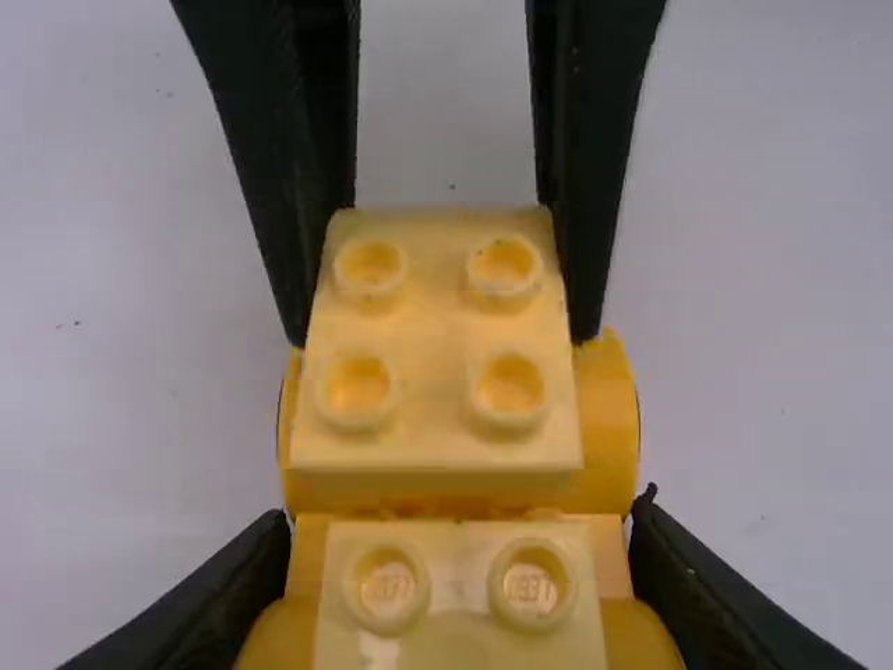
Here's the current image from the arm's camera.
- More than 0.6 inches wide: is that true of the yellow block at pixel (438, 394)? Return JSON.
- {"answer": true}
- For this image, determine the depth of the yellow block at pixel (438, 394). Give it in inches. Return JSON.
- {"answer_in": 2.6}
